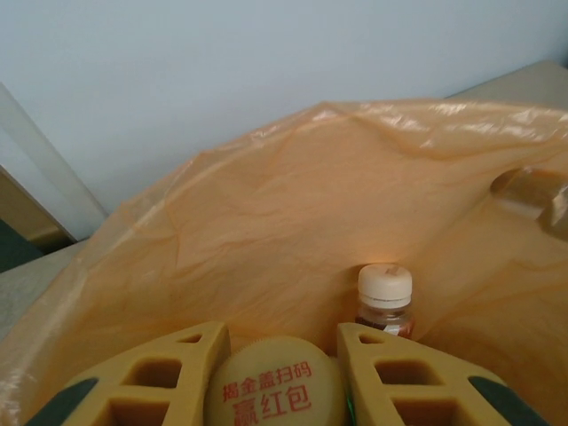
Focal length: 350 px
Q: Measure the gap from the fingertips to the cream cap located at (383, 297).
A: The separation between the fingertips and the cream cap located at (383, 297) measures 131 millimeters.
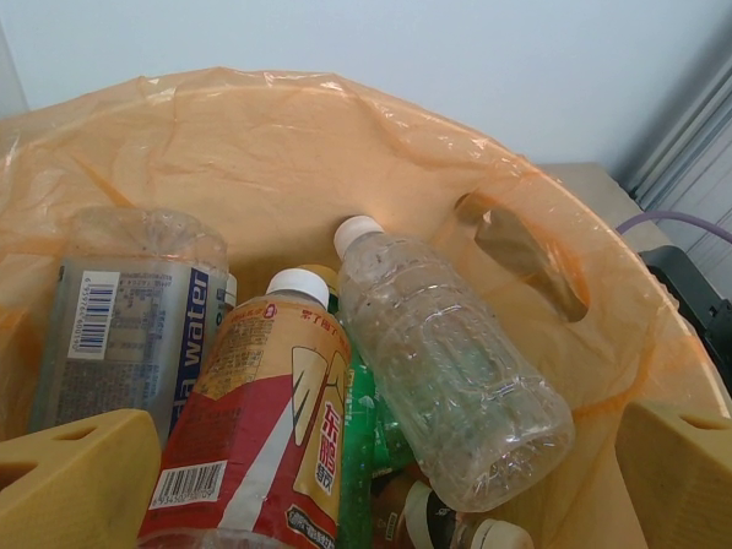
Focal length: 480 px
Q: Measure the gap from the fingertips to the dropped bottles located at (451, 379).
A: The separation between the fingertips and the dropped bottles located at (451, 379) measures 93 millimeters.
